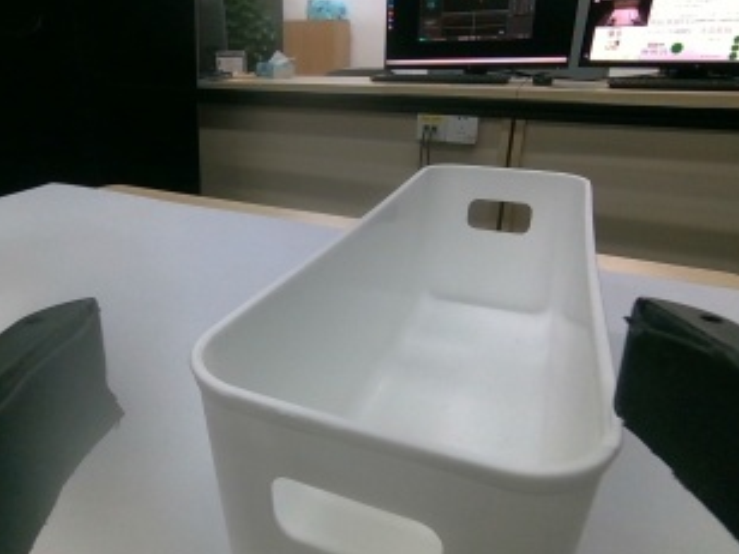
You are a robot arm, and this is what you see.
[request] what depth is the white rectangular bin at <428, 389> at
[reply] 28.4 centimeters
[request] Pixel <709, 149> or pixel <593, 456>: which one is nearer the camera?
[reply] Pixel <593, 456>
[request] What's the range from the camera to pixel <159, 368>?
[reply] 28.7 centimeters
